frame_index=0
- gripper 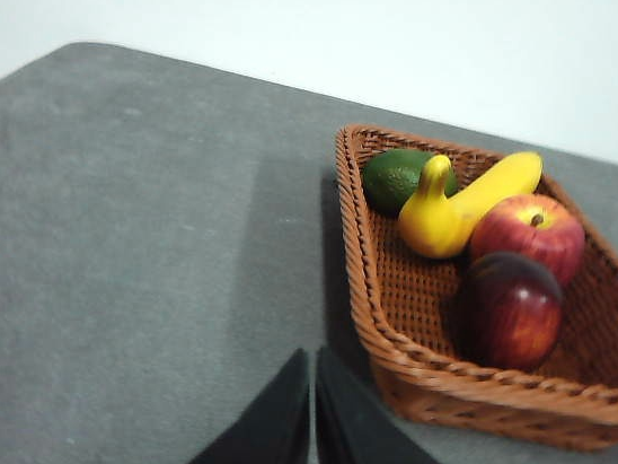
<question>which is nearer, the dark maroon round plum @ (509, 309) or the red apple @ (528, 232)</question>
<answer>dark maroon round plum</answer>
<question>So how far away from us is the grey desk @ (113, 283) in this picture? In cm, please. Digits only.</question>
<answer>30.0</answer>
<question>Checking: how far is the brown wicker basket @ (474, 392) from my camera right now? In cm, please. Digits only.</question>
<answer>21.9</answer>
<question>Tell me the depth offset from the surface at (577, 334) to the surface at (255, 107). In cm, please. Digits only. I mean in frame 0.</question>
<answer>27.2</answer>
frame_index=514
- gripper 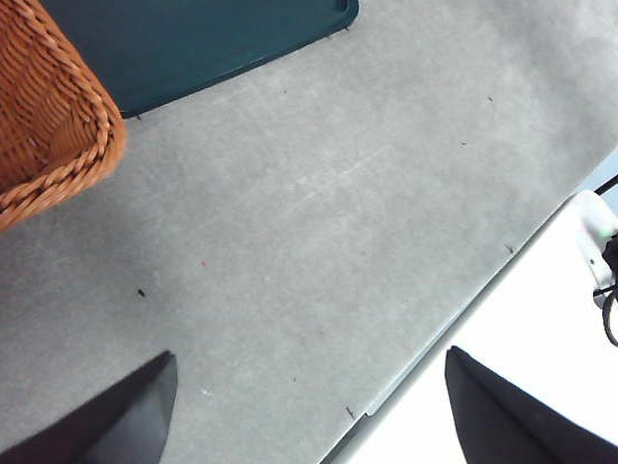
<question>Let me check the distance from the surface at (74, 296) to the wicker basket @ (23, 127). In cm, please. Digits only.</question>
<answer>10.6</answer>
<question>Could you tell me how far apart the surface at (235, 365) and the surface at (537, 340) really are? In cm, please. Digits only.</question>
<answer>26.8</answer>
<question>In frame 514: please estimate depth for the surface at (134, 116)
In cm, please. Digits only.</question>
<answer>35.2</answer>
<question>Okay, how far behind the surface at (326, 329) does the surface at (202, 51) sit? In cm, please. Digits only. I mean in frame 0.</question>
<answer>36.9</answer>
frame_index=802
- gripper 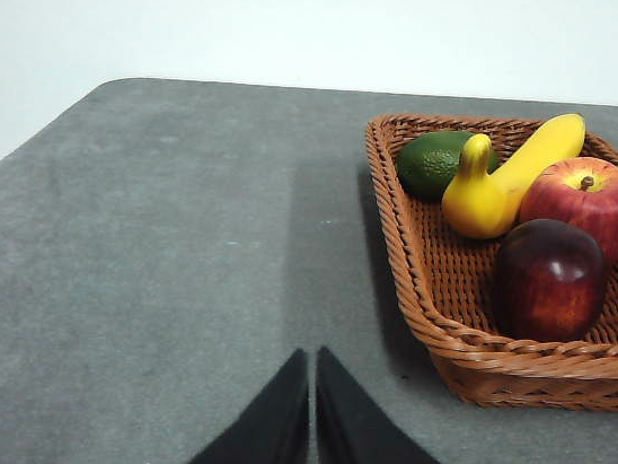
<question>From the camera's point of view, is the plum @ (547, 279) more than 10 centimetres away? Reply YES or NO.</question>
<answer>YES</answer>
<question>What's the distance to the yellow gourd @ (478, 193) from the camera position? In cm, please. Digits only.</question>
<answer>32.8</answer>
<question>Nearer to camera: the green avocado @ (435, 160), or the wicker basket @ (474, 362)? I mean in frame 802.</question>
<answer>wicker basket</answer>
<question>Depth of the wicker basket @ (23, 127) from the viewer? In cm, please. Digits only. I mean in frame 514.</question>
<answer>30.9</answer>
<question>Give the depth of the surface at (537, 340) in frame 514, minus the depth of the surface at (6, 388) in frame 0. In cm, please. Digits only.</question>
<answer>20.9</answer>
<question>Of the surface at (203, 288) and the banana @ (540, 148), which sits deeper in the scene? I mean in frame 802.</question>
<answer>banana @ (540, 148)</answer>
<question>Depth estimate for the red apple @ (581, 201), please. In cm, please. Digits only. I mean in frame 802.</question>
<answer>30.7</answer>
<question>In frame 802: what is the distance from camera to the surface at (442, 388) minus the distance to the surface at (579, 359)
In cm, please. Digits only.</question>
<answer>5.5</answer>
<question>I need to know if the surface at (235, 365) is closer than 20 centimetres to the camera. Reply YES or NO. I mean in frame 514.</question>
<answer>NO</answer>
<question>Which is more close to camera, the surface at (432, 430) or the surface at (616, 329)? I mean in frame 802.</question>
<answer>surface at (432, 430)</answer>
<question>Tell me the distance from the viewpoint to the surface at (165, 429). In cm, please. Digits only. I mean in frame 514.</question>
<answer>11.4</answer>
